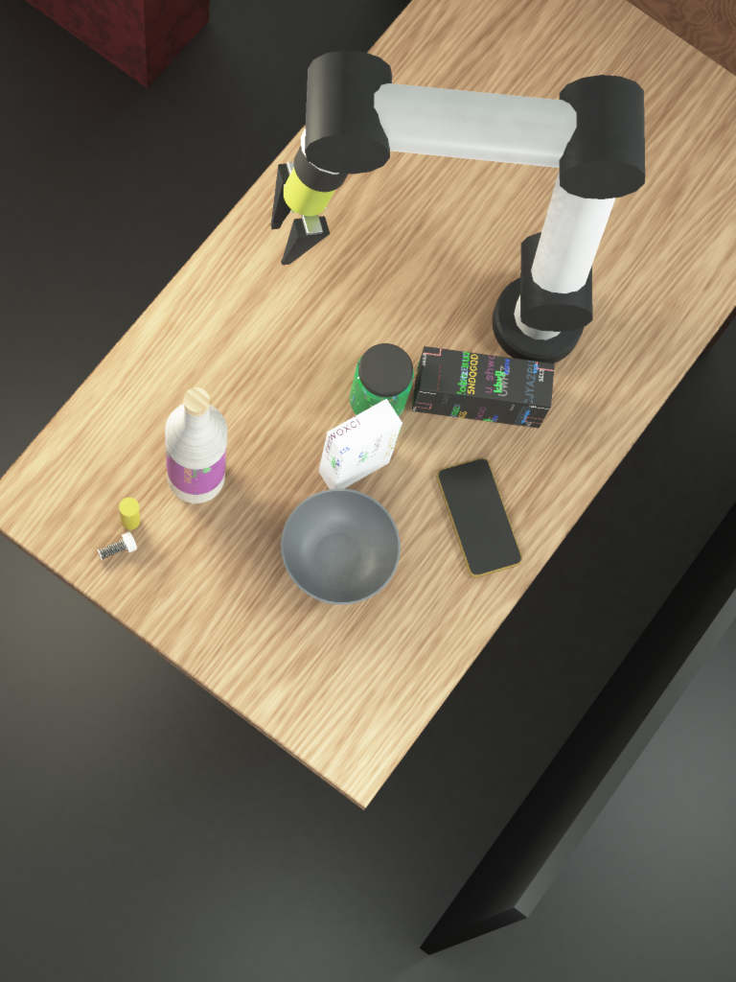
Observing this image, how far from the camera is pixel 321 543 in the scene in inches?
95.31

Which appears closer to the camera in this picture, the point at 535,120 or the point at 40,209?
the point at 535,120

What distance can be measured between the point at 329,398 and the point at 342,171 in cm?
47.8

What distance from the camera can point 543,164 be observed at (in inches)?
79.65

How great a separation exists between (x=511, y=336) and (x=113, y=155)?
122.2 centimetres

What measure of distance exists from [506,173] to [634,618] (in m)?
0.985

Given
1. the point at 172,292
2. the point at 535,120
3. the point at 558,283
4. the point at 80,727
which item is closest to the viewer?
the point at 535,120

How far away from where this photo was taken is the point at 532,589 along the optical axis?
10.720 ft

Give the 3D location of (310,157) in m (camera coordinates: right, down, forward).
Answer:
(-0.064, -0.367, 2.038)

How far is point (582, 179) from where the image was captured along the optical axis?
78.96 inches

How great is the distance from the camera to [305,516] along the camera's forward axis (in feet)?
7.890

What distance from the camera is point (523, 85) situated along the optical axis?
8.681 feet

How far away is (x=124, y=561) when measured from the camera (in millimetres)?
2394

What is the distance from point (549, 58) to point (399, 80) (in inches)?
8.78

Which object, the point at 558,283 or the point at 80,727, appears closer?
the point at 558,283

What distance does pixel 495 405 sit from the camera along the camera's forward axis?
2430mm

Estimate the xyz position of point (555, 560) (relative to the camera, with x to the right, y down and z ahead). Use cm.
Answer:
(33.3, 12.3, 328.7)
